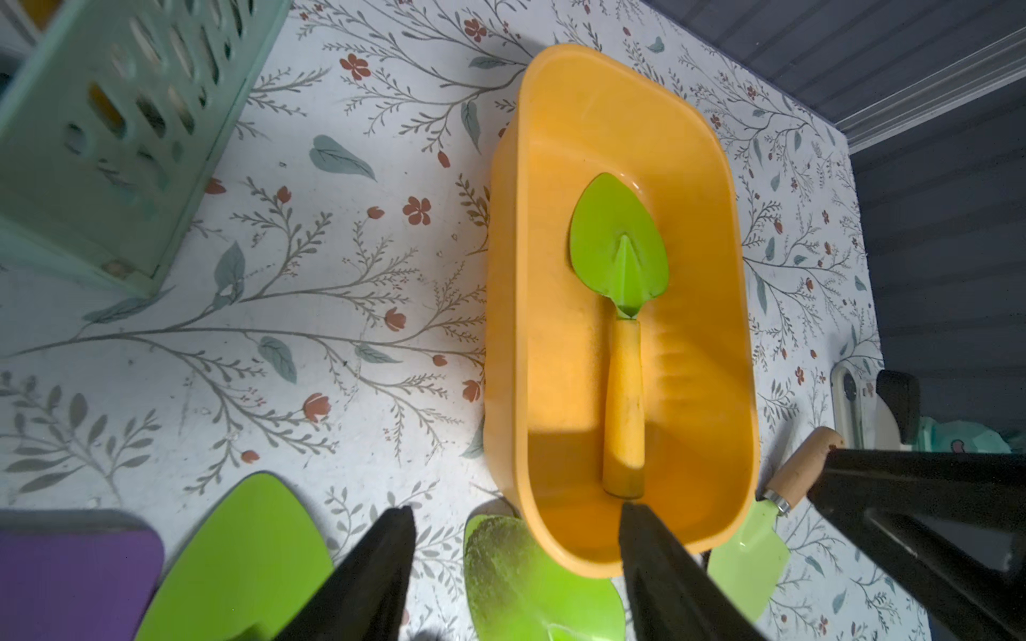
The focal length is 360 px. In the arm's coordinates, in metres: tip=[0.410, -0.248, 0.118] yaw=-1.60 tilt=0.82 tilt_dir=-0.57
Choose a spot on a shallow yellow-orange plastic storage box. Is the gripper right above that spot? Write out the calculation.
Shallow yellow-orange plastic storage box: at (596, 121)
Going straight down, the gripper lands at: (414, 465)
Gap right in the picture ~ 0.104 m
Gap up in the picture ~ 0.204 m
Picture right, in the arm's axes = (cos(yaw), sin(yaw)) = (cos(-1.60), sin(-1.60)) = (-0.029, -1.000)
Picture up, in the arm's axes = (-sin(yaw), cos(yaw)) = (1.000, -0.029)
Move = gap right * picture right + gap up * picture up = 0.104 * (-0.029, -1.000) + 0.204 * (1.000, -0.029) = (0.201, -0.110) m
New position = tip + move = (0.410, -0.248) + (0.201, -0.110) = (0.611, -0.358) m
Length of the move = sqrt(0.201**2 + (-0.110)**2) = 0.229 m
Lined up (within 0.02 m)? 0.229 >= 0.02, so no
